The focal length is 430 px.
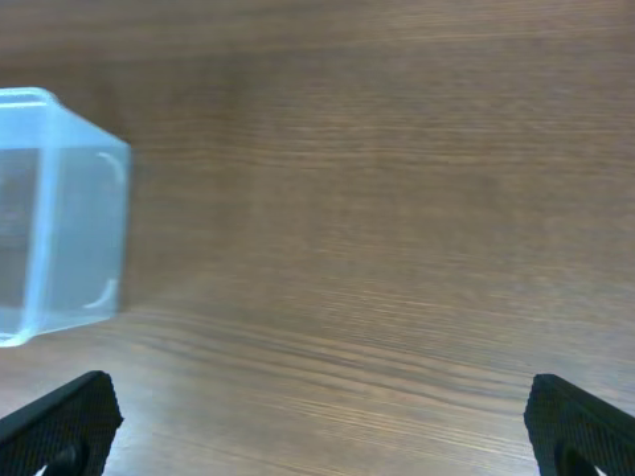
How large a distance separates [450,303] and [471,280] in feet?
0.073

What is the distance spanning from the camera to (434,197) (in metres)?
0.323

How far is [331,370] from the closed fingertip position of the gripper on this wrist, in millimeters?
246

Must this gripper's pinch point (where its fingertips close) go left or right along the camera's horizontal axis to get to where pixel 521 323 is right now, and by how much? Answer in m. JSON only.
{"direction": "right", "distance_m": 0.143}

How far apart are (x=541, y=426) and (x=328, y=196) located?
0.269 m

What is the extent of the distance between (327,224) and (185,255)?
12.9 cm

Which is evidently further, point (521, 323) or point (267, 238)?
point (267, 238)

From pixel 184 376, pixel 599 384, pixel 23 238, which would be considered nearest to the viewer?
pixel 599 384

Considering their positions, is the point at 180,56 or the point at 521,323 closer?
the point at 521,323

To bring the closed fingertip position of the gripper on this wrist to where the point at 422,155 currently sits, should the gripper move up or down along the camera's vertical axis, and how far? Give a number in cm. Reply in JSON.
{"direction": "up", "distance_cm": 9.8}

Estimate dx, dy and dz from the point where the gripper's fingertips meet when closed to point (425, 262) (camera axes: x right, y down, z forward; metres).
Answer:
(0.081, -0.016, 0.225)

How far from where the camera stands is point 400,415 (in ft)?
1.031

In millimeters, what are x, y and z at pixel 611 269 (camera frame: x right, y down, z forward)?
(199, 21, 288)

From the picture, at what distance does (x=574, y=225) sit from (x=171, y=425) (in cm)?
35.2

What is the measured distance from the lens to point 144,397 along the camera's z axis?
0.371 metres

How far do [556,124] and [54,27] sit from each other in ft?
1.586

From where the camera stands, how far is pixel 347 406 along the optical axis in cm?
32.5

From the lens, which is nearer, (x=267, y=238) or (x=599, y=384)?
(x=599, y=384)

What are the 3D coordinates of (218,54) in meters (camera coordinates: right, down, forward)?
(-0.089, -0.165, 0.385)

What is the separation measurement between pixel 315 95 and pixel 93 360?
0.308 m

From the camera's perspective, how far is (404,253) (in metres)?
0.325

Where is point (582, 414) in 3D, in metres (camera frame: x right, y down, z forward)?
(0.047, 0.031, 0.075)

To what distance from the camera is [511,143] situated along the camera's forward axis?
31.3 centimetres

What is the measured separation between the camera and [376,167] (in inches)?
13.27

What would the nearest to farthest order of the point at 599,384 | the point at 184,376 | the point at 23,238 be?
the point at 599,384, the point at 184,376, the point at 23,238

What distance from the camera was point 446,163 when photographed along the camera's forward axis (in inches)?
12.74

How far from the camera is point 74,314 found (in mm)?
333
